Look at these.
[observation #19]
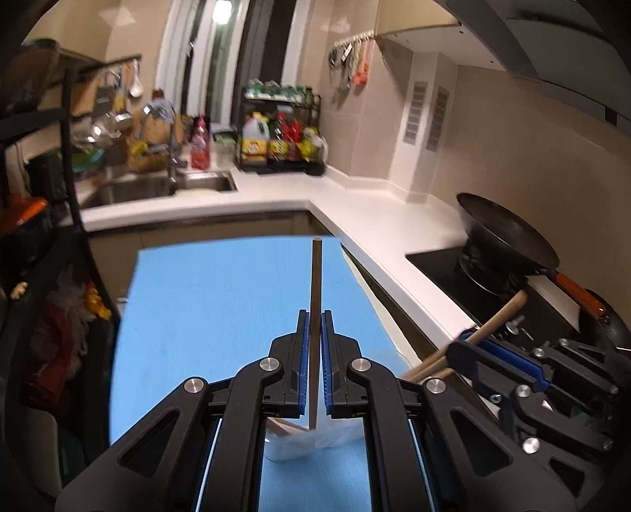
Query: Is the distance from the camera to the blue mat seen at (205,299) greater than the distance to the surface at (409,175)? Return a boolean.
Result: false
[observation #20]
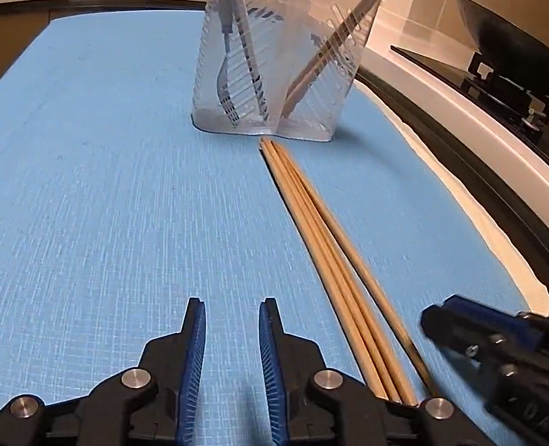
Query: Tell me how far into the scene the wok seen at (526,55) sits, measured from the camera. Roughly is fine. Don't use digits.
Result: nineteen inches
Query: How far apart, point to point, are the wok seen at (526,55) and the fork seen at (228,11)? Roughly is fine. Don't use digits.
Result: twenty-two inches
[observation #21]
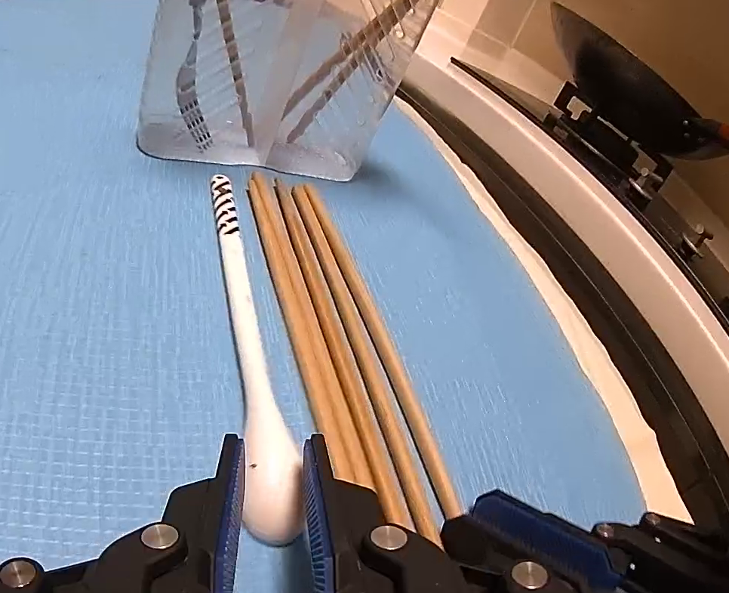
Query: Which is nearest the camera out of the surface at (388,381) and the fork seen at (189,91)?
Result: the surface at (388,381)
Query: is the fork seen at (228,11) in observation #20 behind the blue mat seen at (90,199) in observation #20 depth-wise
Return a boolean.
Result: true
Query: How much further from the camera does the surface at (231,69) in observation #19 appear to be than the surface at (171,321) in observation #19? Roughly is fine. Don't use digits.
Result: twenty-three inches
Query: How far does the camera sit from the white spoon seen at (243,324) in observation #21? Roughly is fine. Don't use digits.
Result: seven inches
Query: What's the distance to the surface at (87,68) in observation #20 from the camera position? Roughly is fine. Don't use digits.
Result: fifteen inches
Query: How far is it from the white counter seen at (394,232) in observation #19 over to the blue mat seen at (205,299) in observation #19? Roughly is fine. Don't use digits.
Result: twenty-two inches
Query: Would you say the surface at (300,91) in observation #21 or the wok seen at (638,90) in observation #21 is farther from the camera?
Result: the wok seen at (638,90) in observation #21
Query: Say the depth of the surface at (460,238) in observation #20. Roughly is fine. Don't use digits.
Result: eleven inches
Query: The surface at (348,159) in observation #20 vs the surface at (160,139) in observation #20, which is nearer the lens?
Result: the surface at (160,139) in observation #20
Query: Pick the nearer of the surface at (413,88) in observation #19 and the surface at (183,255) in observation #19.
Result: the surface at (183,255) in observation #19
